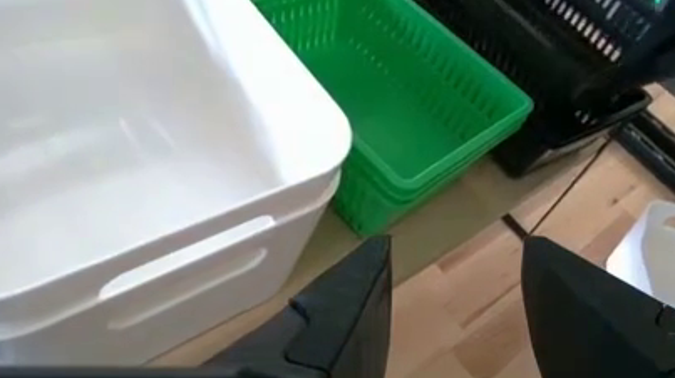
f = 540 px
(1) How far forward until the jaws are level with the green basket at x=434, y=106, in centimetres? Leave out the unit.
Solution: 26.4
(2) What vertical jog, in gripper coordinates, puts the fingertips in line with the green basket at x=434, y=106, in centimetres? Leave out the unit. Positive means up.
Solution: -3.1
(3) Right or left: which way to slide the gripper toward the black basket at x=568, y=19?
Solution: right
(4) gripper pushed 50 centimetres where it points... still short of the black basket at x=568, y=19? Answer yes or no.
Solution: No
